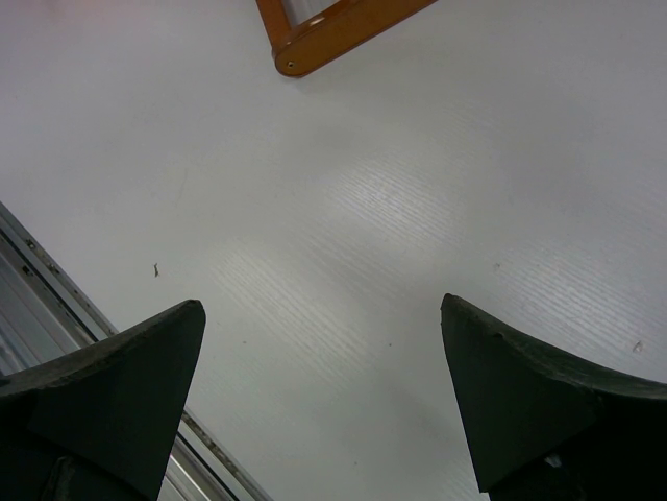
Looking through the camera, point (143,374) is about 10.2 centimetres away.
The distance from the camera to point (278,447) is 31.4 centimetres.
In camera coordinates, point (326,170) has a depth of 32.7 centimetres.
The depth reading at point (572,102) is 26.9 centimetres.
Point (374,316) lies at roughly 29.9 centimetres from the camera.
